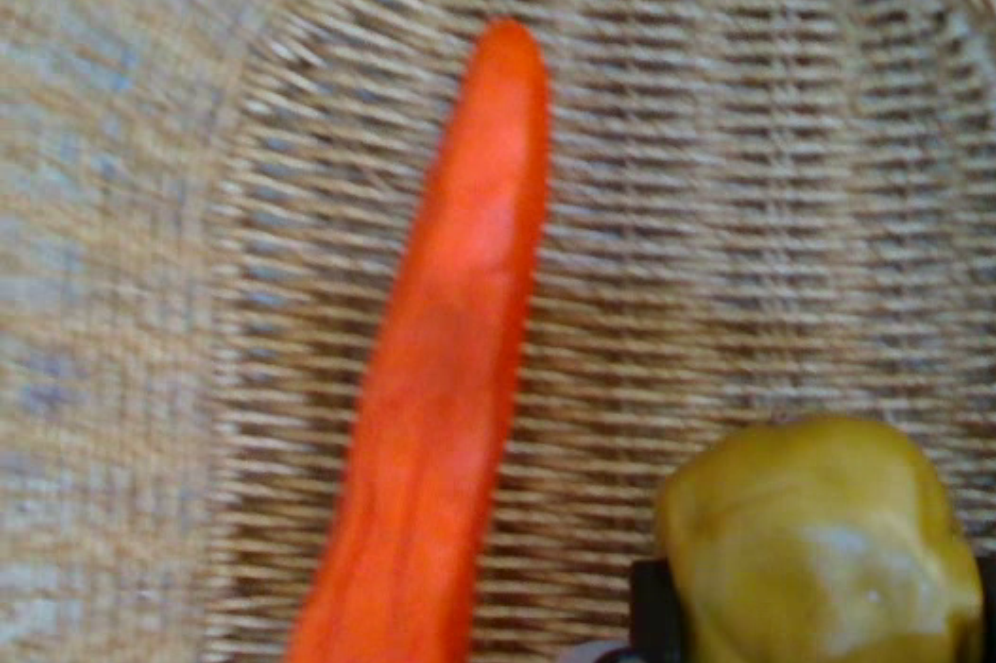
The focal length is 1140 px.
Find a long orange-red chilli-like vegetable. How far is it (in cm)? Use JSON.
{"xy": [426, 480], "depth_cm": 21.6}
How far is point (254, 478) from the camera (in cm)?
24.5
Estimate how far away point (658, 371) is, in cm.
24.0
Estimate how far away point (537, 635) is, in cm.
24.0
